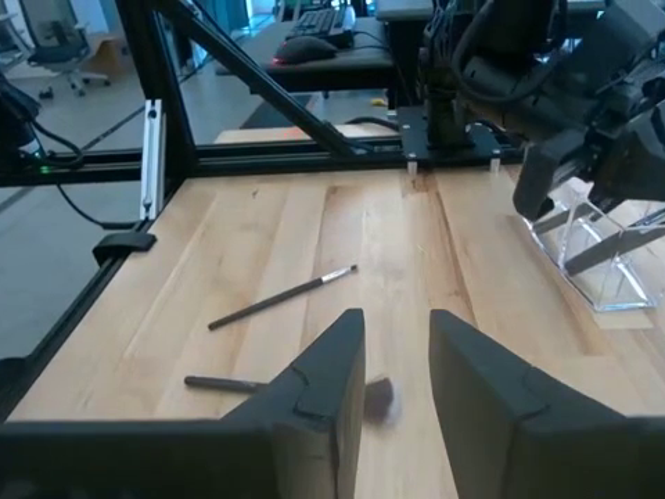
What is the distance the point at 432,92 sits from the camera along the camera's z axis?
1.806 feet

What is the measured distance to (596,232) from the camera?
38.0 centimetres

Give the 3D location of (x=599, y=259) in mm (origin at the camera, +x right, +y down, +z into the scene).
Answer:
(216, 8, 350)

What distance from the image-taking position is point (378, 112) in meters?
0.766

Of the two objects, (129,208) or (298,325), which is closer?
(298,325)

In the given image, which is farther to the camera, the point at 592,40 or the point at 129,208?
the point at 129,208

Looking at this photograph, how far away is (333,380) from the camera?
0.069 m

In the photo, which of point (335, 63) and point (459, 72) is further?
point (335, 63)

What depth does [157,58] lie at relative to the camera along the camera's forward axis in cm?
53.0

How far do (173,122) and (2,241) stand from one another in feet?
6.846

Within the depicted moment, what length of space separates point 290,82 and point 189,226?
0.463 metres

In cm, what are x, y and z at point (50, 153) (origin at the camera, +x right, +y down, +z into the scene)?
(-40.5, -13.9, 66.5)

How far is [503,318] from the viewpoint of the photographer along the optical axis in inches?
13.69

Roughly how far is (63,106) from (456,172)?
13.584 feet

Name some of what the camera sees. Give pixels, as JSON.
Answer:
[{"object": "clear plastic box-shaped holder", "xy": [611, 257]}]

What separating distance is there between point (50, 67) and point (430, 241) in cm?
456.0

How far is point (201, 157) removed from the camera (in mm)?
632

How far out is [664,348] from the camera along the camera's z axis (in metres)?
0.308
